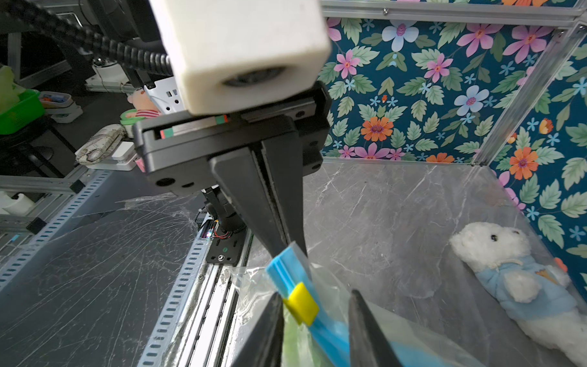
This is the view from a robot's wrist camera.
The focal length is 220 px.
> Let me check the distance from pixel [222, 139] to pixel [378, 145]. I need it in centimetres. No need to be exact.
72 centimetres
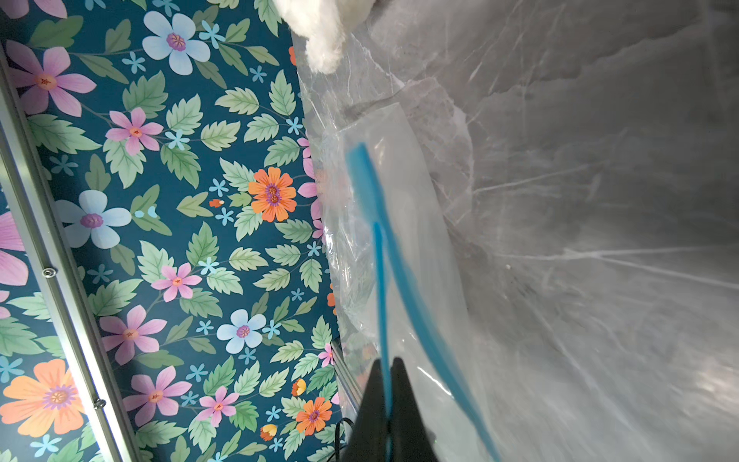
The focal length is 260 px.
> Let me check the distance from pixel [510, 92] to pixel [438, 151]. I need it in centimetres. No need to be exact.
6 centimetres
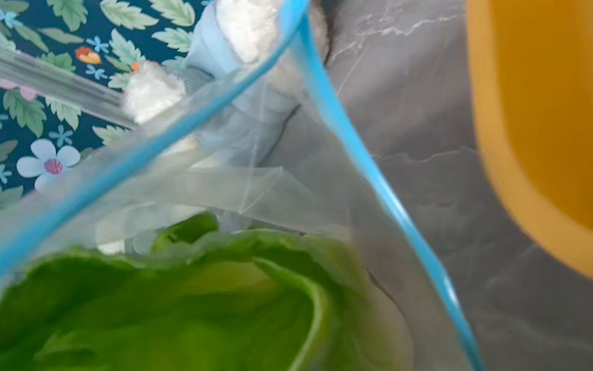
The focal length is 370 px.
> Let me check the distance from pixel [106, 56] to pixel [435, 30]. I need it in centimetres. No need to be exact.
56 centimetres
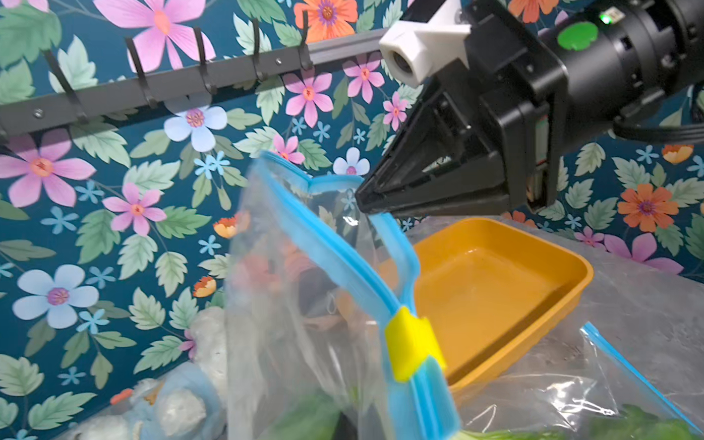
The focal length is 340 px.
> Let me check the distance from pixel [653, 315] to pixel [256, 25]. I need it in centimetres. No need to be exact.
70 centimetres
